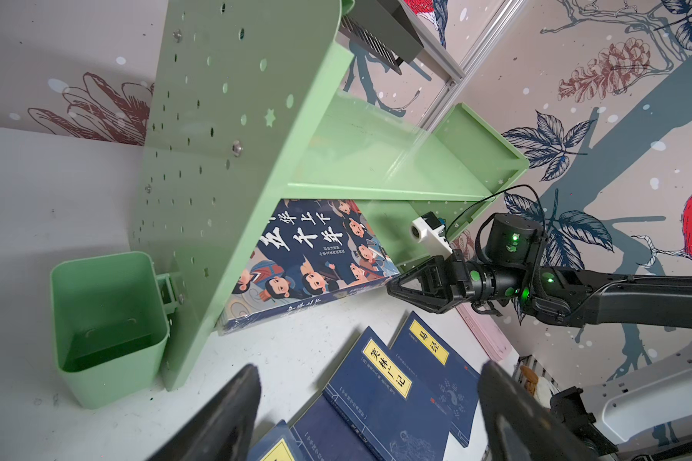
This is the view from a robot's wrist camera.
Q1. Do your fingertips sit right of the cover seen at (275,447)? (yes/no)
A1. yes

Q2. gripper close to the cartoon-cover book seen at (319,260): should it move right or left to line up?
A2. left

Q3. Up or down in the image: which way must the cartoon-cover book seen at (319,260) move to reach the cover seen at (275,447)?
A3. down

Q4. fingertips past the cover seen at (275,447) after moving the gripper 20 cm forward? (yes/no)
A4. yes

